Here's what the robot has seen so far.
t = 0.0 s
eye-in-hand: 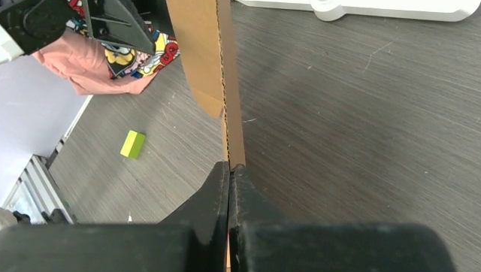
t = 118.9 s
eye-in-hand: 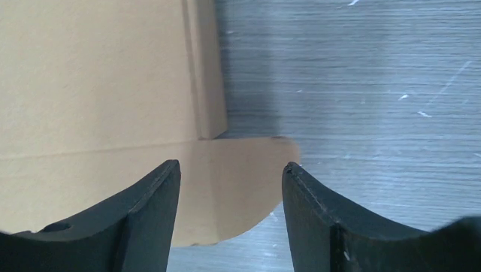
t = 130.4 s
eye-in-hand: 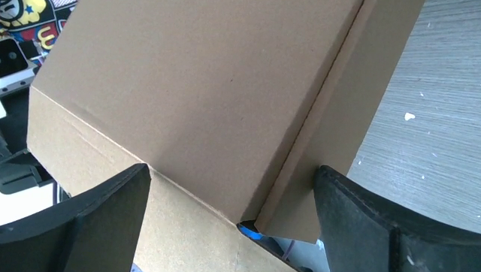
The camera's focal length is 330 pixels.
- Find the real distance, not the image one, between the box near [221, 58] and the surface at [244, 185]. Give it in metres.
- About 0.059 m.
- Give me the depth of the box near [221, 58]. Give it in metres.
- About 0.144 m.
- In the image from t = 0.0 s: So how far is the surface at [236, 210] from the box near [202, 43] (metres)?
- About 0.173 m.
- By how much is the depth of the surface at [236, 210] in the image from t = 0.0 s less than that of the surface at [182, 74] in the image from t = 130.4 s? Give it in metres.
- 0.066 m.
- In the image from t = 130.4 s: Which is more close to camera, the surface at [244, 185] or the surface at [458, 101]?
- The surface at [244, 185].
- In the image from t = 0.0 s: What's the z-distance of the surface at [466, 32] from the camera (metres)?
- About 0.393 m.
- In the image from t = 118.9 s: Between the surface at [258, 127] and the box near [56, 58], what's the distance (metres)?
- About 0.135 m.
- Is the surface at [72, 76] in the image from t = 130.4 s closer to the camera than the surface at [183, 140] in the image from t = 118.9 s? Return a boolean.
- False
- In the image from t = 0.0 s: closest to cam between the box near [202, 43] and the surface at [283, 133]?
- The box near [202, 43].
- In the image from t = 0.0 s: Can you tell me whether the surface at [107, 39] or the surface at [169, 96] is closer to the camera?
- The surface at [107, 39].
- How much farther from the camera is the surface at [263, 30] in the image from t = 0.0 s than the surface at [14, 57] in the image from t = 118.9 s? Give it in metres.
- 0.374 m.
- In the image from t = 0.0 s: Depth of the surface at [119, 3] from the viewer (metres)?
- About 0.297 m.
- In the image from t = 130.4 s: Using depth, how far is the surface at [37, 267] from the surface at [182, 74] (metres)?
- About 0.106 m.
